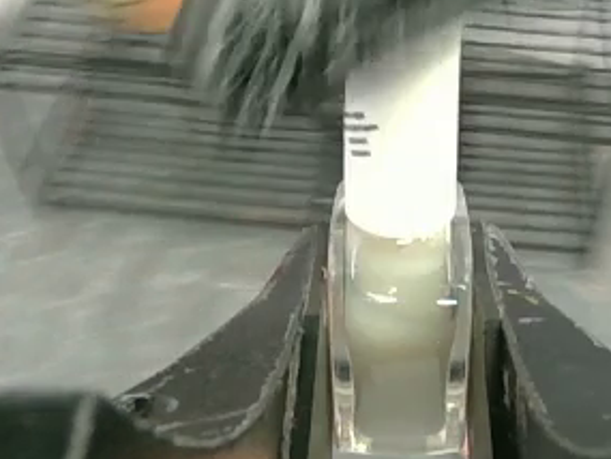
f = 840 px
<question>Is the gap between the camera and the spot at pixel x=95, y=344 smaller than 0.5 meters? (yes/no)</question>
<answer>No.</answer>
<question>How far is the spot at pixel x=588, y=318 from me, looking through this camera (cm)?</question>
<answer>60.8 centimeters.</answer>
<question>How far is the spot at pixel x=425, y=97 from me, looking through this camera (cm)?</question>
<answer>10.6 centimeters.</answer>
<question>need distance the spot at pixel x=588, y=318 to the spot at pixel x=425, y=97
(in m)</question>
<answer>0.544 meters.</answer>
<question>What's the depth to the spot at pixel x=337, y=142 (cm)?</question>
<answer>70.9 centimeters.</answer>
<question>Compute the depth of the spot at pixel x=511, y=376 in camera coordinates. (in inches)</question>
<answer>4.0 inches.</answer>
